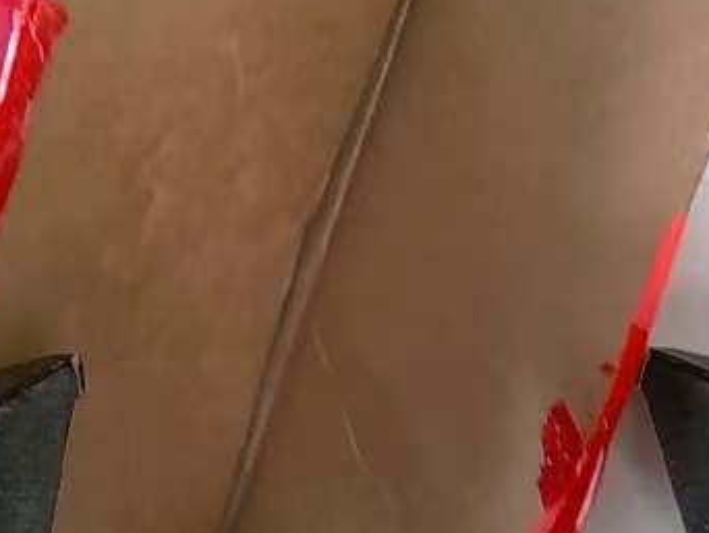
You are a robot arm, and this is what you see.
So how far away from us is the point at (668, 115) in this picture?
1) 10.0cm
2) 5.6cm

1) 10.0cm

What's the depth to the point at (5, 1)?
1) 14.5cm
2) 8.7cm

2) 8.7cm

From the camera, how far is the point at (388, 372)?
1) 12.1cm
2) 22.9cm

1) 12.1cm

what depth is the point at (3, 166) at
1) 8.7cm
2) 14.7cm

1) 8.7cm

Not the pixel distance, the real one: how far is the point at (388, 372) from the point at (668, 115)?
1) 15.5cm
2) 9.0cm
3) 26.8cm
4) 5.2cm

4) 5.2cm

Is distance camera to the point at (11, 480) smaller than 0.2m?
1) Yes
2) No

1) Yes

